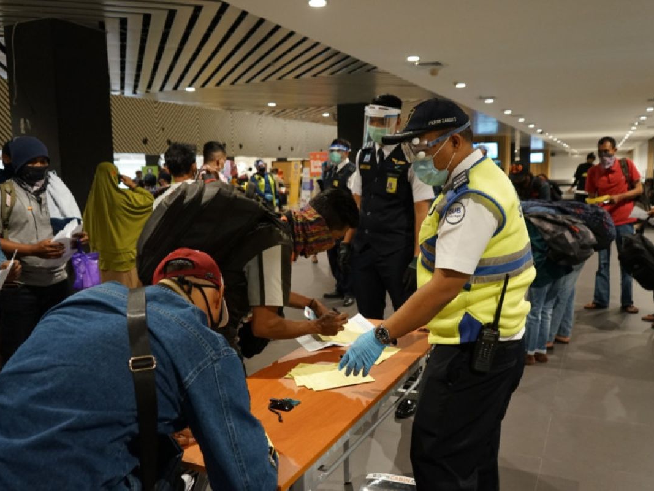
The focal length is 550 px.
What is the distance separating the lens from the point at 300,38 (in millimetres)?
6983

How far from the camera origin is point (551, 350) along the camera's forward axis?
4.52 m

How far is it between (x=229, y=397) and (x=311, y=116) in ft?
61.4

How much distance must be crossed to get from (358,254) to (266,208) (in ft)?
5.30

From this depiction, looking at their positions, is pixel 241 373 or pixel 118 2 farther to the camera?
pixel 118 2

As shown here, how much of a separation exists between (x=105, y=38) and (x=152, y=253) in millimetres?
5112

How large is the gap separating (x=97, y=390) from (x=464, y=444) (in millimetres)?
1173

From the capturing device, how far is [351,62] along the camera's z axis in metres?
8.40

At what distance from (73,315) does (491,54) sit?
6203mm

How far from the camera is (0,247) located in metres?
2.98

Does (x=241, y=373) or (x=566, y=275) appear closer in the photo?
(x=241, y=373)

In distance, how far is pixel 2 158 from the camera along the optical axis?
3.44 m

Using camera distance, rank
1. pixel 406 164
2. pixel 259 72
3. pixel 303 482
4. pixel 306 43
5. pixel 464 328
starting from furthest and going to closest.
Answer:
pixel 259 72, pixel 306 43, pixel 406 164, pixel 464 328, pixel 303 482

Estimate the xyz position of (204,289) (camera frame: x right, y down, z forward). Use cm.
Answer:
(-28, 10, 124)

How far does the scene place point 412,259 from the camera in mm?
3168

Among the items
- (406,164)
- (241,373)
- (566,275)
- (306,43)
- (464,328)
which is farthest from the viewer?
(306,43)

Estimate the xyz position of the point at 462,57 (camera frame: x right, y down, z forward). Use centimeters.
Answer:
(161, -224, 650)

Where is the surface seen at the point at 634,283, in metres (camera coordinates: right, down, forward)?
(3.91, 0.49, 6.92)

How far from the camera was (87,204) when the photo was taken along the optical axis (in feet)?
13.3

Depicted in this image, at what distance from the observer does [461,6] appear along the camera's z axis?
14.4 feet

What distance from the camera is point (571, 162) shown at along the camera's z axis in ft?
124

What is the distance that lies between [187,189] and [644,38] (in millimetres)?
5521

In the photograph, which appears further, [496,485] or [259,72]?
[259,72]
